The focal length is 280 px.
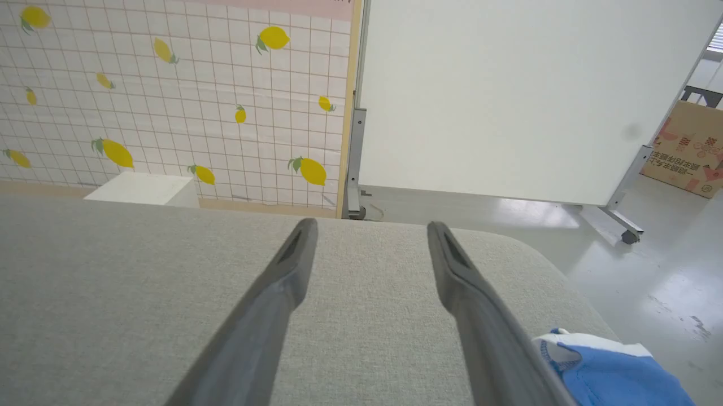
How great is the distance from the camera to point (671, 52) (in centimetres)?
85.3

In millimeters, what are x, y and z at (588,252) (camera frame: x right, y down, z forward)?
(827, 190, 1005)

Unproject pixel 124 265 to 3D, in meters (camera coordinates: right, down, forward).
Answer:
(-0.238, 0.065, 0.272)

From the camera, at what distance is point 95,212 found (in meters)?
0.344

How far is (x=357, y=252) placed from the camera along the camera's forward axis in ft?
1.109

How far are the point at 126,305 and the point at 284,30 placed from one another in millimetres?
667

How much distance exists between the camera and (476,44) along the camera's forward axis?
841 mm

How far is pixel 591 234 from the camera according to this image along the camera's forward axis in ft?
3.621

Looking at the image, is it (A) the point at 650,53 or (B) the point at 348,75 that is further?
(A) the point at 650,53

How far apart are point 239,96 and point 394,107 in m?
0.479

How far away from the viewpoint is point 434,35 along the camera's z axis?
828mm

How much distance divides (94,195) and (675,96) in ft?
6.109

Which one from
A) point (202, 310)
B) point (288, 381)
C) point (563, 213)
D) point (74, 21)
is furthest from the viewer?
point (563, 213)

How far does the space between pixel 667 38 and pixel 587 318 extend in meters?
1.106

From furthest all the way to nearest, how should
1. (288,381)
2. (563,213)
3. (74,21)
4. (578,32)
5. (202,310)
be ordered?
(563,213)
(578,32)
(74,21)
(202,310)
(288,381)

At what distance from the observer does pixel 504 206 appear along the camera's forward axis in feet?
3.991

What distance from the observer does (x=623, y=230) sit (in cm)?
114.8

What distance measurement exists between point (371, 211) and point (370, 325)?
32.37 inches

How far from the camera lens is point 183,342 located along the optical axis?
214 millimetres

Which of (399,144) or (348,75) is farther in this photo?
(399,144)

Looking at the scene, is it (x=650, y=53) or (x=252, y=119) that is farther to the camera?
(x=650, y=53)

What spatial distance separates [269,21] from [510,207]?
1.138 meters

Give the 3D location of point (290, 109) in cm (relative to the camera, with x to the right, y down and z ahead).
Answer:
(-19.8, -25.1, 76.5)
